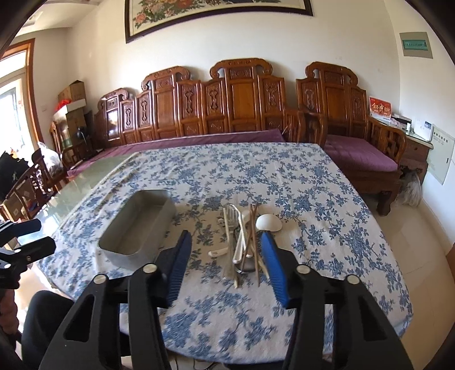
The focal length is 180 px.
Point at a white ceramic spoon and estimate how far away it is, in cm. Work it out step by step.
Pixel: (269, 222)
Edge pixels: (255, 222), (282, 223)
Span in pixels = √((282 - 255)² + (223 - 222)²) = 27 px
Real span ≈ 5.7 cm
Distance = focal length · real span / span in pixels = 180 · 5.7 / 27 = 38.0 cm
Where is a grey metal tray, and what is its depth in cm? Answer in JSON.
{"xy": [114, 242], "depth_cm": 33.4}
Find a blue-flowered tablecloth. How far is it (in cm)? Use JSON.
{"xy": [284, 176], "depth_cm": 53.0}
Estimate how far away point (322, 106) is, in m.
1.179
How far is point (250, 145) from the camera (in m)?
0.784
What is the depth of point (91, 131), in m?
1.587
